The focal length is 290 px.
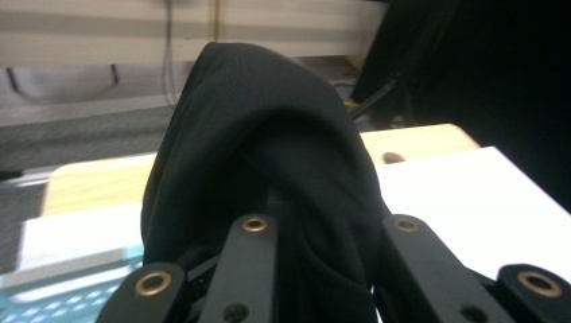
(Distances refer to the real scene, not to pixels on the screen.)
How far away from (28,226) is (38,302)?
129 mm

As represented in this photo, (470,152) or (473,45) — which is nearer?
(470,152)

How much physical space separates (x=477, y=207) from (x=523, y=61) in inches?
35.15

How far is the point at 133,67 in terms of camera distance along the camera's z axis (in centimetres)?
162.6

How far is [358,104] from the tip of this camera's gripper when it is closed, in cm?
175.0

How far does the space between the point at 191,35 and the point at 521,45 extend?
1306 millimetres

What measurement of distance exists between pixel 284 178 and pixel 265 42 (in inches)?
60.69

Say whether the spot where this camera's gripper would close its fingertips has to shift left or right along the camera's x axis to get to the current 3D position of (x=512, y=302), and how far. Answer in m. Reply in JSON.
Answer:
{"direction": "right", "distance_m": 0.033}

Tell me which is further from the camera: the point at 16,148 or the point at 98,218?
the point at 16,148

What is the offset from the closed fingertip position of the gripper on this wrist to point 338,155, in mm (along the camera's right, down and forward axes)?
(6, -9, -30)

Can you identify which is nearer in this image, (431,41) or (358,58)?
(431,41)

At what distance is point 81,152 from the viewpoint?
3.977 ft

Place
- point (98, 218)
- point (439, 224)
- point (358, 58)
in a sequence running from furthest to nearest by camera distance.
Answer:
1. point (358, 58)
2. point (439, 224)
3. point (98, 218)

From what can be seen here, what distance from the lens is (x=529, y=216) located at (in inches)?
19.68

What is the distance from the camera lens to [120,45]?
3.947 feet

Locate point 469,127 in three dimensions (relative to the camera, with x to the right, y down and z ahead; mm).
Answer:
(813, -154, 1286)

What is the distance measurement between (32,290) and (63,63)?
1.272 meters

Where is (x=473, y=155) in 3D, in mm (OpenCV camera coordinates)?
(382, -13, 590)

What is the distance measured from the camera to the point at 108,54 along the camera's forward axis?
120.9cm

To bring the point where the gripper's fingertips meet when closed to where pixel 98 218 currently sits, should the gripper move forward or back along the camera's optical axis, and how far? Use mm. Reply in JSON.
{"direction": "forward", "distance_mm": 229}

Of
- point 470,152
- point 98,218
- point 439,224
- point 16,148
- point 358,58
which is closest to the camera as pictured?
point 98,218

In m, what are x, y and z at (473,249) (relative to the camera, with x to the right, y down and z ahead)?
(0.276, 0.129, 0.426)

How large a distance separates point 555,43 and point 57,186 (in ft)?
4.525

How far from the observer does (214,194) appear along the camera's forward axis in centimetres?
8.8

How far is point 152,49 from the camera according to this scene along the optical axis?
126.8 cm

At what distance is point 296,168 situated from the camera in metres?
0.078

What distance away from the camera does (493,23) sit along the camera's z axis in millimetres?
1143
